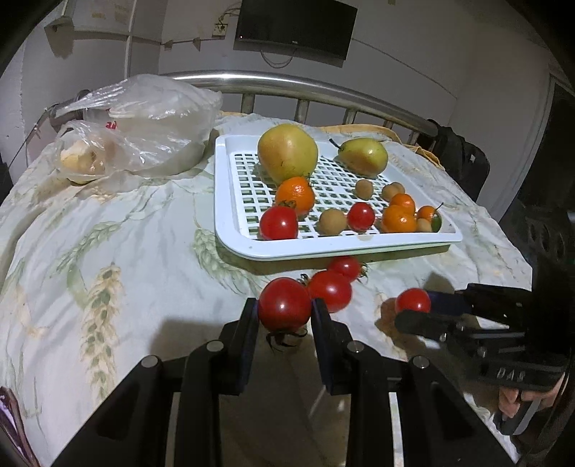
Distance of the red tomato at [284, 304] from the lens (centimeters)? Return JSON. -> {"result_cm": 10.6}
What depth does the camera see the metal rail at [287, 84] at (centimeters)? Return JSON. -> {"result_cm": 41.5}
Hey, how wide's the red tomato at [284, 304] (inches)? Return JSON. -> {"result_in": 1.1}
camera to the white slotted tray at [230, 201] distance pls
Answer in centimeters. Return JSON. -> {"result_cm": 18.0}
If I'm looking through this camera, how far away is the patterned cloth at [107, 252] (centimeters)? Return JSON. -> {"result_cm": 14.8}
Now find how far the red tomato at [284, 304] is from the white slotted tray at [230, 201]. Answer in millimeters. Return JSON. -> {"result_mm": 109}
